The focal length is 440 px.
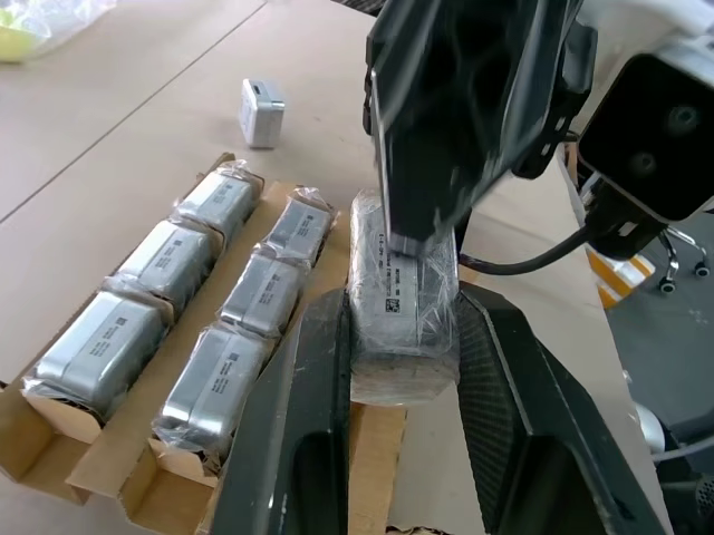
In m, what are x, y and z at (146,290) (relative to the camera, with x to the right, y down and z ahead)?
(-0.082, 0.008, 0.173)

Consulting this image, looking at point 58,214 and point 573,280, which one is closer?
point 58,214

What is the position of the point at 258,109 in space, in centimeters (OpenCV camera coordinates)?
(-6.8, -11.1, 30.3)

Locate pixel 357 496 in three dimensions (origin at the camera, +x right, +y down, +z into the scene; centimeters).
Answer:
(0.0, 7.9, 15.3)

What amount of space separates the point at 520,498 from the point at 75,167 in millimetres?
288

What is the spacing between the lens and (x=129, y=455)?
146 millimetres

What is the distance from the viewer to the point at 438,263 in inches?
3.68

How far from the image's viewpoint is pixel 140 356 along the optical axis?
0.163 meters

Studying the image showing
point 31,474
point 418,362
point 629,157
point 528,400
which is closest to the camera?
point 528,400

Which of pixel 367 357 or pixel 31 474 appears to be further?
pixel 31 474

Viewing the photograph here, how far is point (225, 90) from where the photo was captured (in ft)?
1.201

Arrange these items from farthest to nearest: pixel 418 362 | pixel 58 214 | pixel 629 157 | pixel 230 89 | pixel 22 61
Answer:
pixel 230 89 → pixel 22 61 → pixel 58 214 → pixel 629 157 → pixel 418 362

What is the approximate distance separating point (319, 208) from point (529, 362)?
18.2cm

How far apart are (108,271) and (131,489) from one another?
11.7 cm

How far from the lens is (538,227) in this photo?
36.8 cm

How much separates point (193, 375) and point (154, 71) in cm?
29.8

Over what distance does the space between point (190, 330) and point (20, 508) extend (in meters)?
0.081

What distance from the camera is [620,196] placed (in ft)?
0.466

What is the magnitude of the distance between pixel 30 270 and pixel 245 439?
0.657ft

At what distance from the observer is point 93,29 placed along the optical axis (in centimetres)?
36.2

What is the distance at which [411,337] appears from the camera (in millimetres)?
86

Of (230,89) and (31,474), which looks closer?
(31,474)

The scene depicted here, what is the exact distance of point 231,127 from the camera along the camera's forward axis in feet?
1.099
